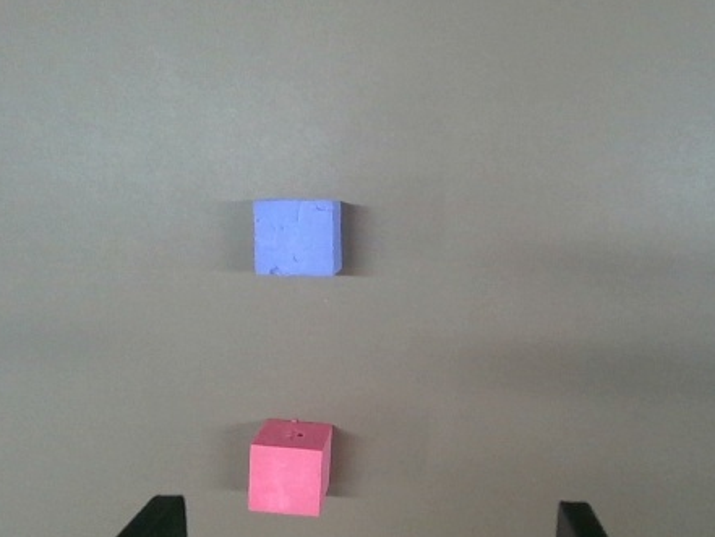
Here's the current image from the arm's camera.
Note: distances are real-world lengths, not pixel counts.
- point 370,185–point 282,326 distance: 14.7cm
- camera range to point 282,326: 56.6cm
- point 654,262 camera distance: 52.8cm
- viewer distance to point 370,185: 54.5cm
